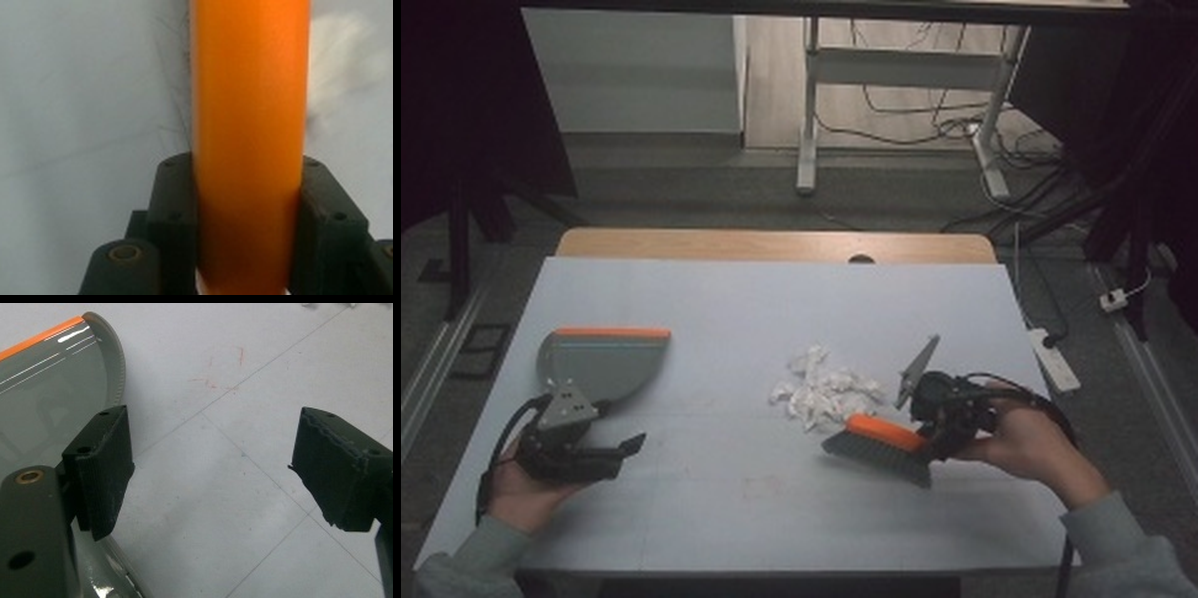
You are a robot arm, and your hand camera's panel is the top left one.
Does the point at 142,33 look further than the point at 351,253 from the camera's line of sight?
Yes

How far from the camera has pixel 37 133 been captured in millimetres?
163

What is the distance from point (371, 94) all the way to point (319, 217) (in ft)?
0.297

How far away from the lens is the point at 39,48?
6.34 inches

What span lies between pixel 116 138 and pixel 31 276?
0.067 m

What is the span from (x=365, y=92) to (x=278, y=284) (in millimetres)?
89

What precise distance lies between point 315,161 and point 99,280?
63 mm

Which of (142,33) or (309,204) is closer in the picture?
(309,204)

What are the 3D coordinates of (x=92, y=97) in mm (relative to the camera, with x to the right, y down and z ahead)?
(-39, -19, 160)

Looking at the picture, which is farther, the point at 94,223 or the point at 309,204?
the point at 94,223

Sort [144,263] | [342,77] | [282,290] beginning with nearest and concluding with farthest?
[144,263] → [282,290] → [342,77]

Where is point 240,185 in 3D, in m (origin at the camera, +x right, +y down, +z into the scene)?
(0.009, 0.008, 0.083)

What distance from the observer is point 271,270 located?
3.46 inches

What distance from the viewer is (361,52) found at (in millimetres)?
150

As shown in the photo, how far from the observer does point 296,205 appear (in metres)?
0.087

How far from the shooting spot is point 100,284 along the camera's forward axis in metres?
0.063

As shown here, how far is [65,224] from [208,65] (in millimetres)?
110

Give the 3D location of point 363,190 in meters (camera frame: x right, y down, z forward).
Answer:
(0.061, 0.016, 0.152)

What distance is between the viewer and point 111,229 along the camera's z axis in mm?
162

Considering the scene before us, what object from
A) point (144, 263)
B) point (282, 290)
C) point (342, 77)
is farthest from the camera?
point (342, 77)

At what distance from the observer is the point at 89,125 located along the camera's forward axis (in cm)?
16.1

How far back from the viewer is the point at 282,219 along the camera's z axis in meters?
0.086
